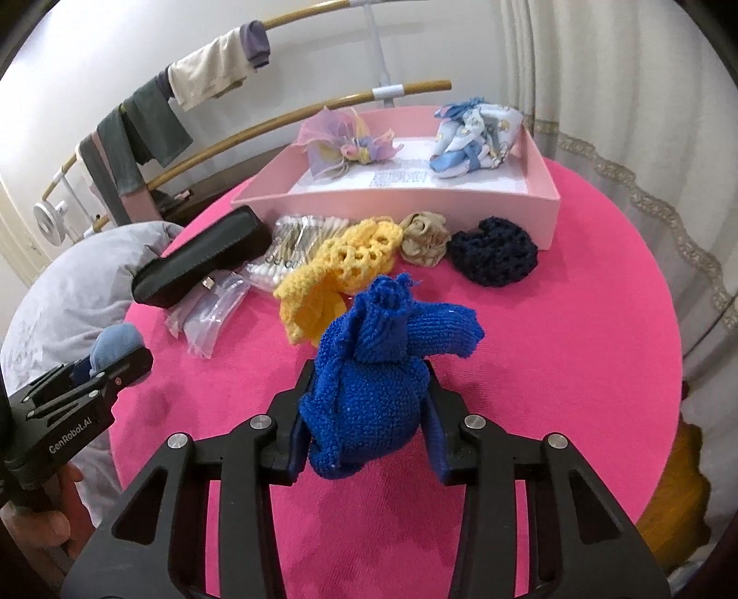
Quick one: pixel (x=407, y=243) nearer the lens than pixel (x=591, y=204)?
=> Yes
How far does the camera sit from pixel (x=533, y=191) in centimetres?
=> Approximately 21.2 cm
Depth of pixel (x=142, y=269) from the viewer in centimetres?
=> Approximately 18.9 cm
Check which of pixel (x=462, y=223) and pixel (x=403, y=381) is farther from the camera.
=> Pixel (x=462, y=223)
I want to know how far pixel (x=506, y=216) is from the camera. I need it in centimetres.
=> Approximately 16.9 cm
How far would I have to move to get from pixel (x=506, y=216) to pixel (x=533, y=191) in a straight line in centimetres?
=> Approximately 8.2 cm
